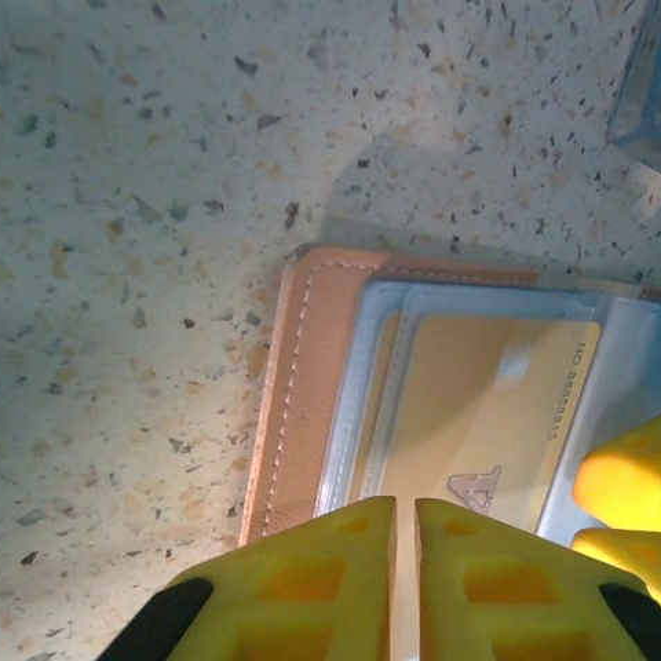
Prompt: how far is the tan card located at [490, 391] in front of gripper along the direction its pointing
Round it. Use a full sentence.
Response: The axial distance from the jaws to the tan card located at [490, 391] is 3 centimetres.

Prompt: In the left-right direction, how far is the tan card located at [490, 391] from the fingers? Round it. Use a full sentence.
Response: Centering the tool tip on the tan card located at [490, 391] calls for a sideways translation of 2 centimetres right.

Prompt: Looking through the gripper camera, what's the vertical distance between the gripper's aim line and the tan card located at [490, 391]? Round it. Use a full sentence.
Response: For the arm to point straight at the tan card located at [490, 391], its up/down shift in the gripper's own frame is 1 centimetre up.

